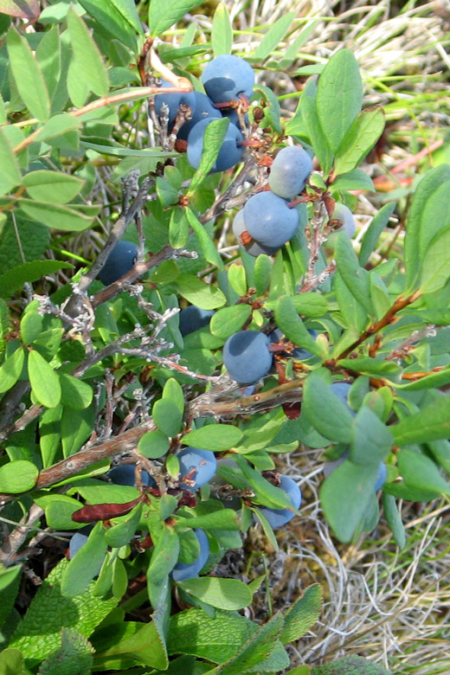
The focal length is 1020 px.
Could you tell me whether the small green leaf @ (339, 97) would fit into a gap 2 cm wide?
1. Yes 2. No
1.
Before I do anything, I need to know how wide the green leaf @ (56, 617) is.
1.4 cm
Compare the depth of the green leaf @ (56, 617) and the blueberry @ (224, 152). Which is farther?
1. the green leaf 2. the blueberry
1.
Please report the distance between the lens and the small green leaf @ (339, 97).
1. 16.5 cm 2. 10.1 cm 3. 6.1 cm
1.
Give an estimate of the overall length of the small green leaf @ (339, 97).
1. 3.4 cm 2. 7.1 cm 3. 1.7 cm
3.
